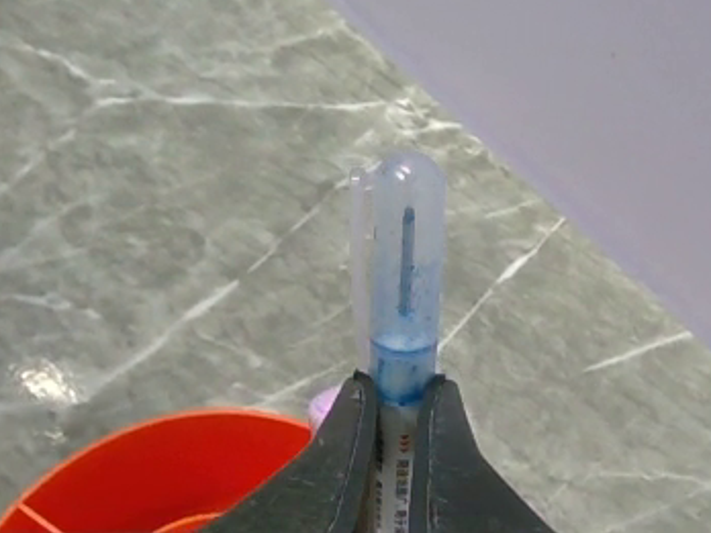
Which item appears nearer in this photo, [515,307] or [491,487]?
[491,487]

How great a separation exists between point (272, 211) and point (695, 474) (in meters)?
0.249

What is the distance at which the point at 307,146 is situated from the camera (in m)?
0.457

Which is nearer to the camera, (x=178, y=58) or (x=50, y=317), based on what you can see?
(x=50, y=317)

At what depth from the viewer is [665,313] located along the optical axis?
41.0 cm

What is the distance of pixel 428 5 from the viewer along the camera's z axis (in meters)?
0.459

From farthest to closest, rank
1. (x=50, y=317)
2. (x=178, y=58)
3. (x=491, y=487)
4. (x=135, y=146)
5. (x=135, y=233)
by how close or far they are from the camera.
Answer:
(x=178, y=58)
(x=135, y=146)
(x=135, y=233)
(x=50, y=317)
(x=491, y=487)

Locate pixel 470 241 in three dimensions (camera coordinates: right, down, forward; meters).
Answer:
(0.062, -0.013, 0.427)

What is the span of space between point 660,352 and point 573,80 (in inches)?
5.69

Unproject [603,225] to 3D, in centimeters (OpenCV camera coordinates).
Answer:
(13.5, -2.2, 42.8)

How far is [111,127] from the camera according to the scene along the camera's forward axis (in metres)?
0.455

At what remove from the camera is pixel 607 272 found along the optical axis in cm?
42.2

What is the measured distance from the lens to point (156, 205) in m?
0.428

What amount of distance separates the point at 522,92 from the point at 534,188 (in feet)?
0.178

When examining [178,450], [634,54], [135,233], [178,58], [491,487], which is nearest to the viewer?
[491,487]

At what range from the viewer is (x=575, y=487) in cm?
35.4

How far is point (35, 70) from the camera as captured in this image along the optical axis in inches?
18.67

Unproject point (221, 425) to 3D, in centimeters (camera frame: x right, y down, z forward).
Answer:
(-4.4, 5.3, 27.0)

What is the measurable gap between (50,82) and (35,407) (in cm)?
19.9

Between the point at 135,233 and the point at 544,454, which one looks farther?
the point at 135,233

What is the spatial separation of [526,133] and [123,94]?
0.745 feet

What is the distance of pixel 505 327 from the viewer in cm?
39.9

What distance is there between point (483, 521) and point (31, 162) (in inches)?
16.07
